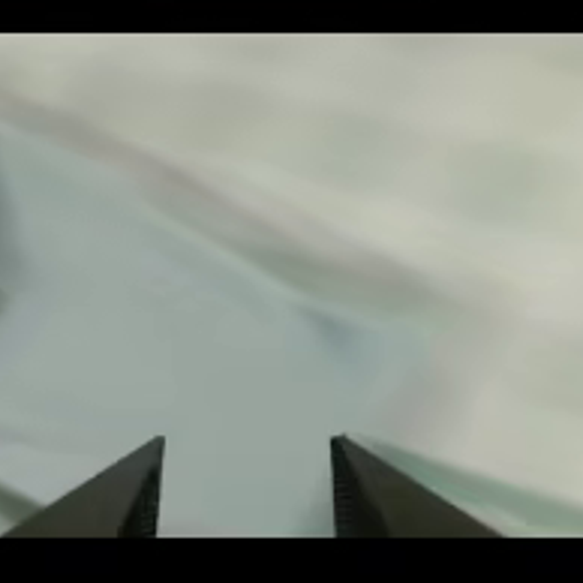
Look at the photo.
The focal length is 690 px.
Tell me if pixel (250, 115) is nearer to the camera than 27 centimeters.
no
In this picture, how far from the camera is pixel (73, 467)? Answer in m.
It's 0.362 meters away.
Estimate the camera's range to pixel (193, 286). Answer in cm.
Somewhere near 34.9 centimeters.
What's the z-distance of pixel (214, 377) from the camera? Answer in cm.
34.4 centimeters, roughly.
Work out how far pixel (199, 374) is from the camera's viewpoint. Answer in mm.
346 millimeters, roughly.
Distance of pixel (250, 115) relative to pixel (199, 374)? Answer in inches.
Estimated: 5.2 inches.
